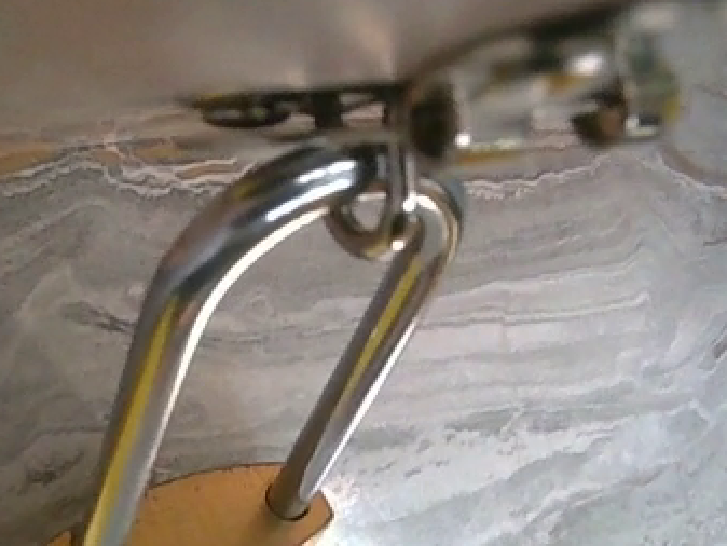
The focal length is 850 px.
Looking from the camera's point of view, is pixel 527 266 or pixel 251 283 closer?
pixel 251 283

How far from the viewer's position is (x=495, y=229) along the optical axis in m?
0.136

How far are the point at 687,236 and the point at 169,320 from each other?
0.128 metres

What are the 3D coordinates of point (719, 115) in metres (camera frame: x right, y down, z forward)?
(0.070, -0.031, 0.172)

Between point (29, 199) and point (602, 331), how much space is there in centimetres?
10.1

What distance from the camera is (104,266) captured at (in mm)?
97

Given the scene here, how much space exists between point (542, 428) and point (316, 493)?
0.055 meters

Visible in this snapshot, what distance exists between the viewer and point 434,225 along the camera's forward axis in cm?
7.2

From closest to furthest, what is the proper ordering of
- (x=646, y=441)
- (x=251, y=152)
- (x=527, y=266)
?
(x=251, y=152) → (x=527, y=266) → (x=646, y=441)

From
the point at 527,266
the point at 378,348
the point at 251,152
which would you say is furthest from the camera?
the point at 527,266

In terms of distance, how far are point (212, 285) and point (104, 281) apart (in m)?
0.039

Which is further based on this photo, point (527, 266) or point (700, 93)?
point (700, 93)

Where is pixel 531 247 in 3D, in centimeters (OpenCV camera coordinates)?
(2.7, -0.4, 14.1)

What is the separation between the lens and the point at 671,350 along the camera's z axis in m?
0.164

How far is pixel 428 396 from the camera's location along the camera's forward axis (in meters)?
0.128

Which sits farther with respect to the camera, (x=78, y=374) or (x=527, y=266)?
(x=527, y=266)

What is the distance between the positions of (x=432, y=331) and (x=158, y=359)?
6.7 cm

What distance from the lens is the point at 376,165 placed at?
63 millimetres

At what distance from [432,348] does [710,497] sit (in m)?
0.082

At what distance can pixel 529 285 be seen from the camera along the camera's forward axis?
5.53 inches

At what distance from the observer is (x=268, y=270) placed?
11.1 centimetres

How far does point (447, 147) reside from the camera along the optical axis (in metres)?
0.058

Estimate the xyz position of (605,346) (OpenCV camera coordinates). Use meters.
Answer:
(0.042, 0.013, 0.153)
